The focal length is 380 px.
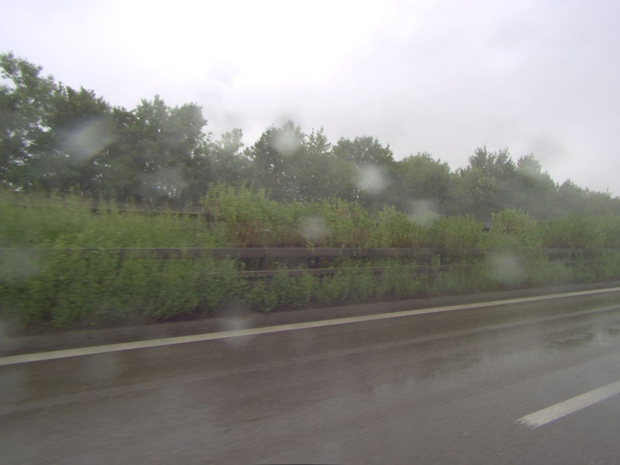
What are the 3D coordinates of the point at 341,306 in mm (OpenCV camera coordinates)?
(631, 1434, 7688)

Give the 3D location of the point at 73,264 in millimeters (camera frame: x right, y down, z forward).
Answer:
(-3466, 449, 5510)

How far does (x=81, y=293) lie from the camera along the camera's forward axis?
5.48m

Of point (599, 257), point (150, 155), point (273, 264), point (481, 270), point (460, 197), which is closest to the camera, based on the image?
point (273, 264)

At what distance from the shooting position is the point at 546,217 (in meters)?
13.3

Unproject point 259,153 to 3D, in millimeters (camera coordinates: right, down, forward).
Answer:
(-5160, -7687, 38601)

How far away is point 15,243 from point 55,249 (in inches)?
24.3

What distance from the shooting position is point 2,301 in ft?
16.5

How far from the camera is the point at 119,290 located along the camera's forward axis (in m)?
5.68

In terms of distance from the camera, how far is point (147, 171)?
2656 centimetres

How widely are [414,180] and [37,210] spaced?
38.7m

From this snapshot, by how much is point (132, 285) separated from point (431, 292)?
6613 millimetres

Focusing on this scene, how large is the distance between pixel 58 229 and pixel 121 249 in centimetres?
125

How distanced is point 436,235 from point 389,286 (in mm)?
2367

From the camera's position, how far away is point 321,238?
8646mm

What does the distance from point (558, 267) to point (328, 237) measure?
8.43 meters

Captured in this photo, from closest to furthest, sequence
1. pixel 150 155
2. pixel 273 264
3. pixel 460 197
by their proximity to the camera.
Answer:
pixel 273 264 < pixel 150 155 < pixel 460 197

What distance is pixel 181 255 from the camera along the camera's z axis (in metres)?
6.45

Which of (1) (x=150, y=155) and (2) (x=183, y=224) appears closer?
(2) (x=183, y=224)

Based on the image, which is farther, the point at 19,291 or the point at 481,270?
the point at 481,270

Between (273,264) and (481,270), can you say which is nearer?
(273,264)

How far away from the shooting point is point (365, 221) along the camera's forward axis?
8843mm

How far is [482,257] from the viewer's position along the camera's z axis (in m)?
10.5
